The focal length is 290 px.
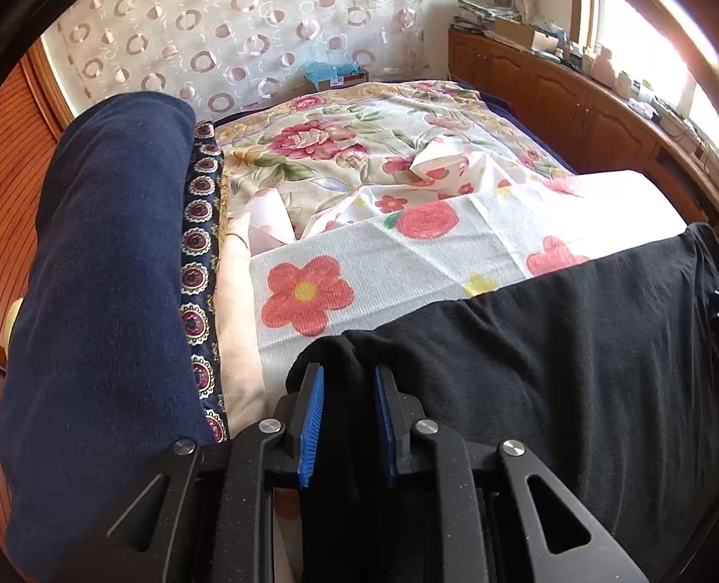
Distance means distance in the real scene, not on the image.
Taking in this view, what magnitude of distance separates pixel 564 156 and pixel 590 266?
1.42 metres

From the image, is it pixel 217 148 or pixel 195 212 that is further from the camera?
pixel 217 148

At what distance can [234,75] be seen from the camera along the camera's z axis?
3.874 feet

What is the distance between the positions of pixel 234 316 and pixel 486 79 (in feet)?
6.37

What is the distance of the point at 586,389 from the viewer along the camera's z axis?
0.331 feet

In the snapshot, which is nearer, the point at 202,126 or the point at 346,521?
the point at 346,521

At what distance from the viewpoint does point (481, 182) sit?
0.45 metres

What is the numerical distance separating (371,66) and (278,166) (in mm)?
1332

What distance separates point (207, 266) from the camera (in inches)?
4.40

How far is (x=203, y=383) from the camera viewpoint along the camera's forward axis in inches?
3.59

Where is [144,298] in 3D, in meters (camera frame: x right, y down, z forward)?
(-0.067, 0.002, 0.072)

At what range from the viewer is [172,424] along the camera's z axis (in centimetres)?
6.6

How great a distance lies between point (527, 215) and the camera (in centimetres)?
18.5

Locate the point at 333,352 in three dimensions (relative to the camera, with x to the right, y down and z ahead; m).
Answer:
(-0.011, 0.026, 0.121)

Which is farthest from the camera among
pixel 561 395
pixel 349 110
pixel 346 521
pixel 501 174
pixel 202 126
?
pixel 349 110

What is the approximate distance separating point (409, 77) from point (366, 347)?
2.03 metres

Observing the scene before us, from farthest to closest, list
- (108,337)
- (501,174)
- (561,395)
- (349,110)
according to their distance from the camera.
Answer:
(349,110) → (501,174) → (561,395) → (108,337)

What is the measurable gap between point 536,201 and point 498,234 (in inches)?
2.45

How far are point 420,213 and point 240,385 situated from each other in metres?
0.15

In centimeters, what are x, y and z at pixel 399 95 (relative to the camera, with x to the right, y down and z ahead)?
(15.8, -75.2, 90.5)

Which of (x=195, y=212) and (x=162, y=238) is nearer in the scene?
(x=162, y=238)

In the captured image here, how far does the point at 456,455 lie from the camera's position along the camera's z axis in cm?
6.2

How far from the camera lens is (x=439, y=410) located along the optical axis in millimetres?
103
